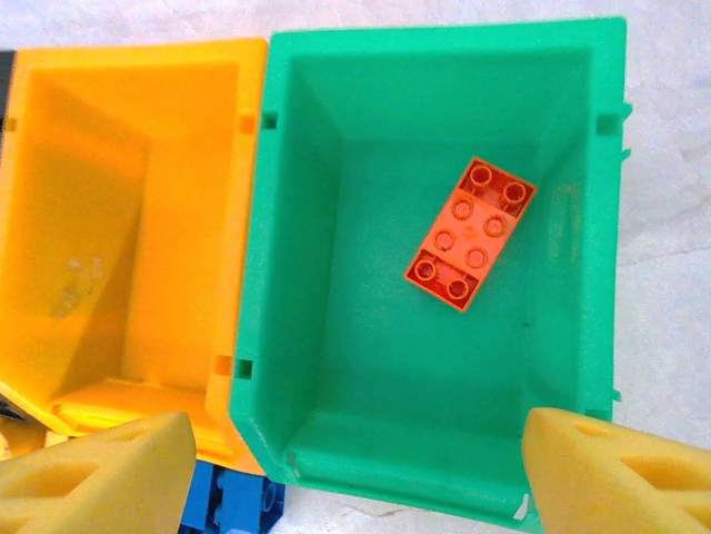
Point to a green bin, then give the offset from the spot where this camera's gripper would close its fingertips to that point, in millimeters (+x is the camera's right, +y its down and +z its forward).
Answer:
(334,368), offset (-9, 16, 128)

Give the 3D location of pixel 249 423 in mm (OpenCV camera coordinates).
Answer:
(-36, 56, 157)

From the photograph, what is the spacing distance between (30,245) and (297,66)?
0.144 metres

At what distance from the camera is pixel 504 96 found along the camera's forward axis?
0.167m

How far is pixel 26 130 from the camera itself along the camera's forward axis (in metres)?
0.188

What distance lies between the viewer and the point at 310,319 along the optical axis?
20.3 cm

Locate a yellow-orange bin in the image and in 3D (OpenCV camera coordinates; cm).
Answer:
[123, 223], at (-12.8, -2.6, 24.5)

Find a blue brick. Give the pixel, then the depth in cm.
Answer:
(239,502), 20.0 cm

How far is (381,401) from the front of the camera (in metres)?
0.214

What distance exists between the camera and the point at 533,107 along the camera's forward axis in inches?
6.74

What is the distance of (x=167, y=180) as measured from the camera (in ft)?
0.840

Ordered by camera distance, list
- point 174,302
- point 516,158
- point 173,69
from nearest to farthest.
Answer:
point 173,69
point 516,158
point 174,302

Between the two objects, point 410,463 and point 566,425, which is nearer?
point 566,425

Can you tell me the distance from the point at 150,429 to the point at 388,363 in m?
0.148

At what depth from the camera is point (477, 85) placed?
0.163m

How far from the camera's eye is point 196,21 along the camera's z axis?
0.266m

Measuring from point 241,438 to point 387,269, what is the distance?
10.2 cm

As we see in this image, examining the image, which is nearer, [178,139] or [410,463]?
[410,463]

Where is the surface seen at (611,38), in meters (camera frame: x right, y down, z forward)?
(0.081, -0.071, 0.134)

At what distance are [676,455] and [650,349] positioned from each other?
5.84 inches
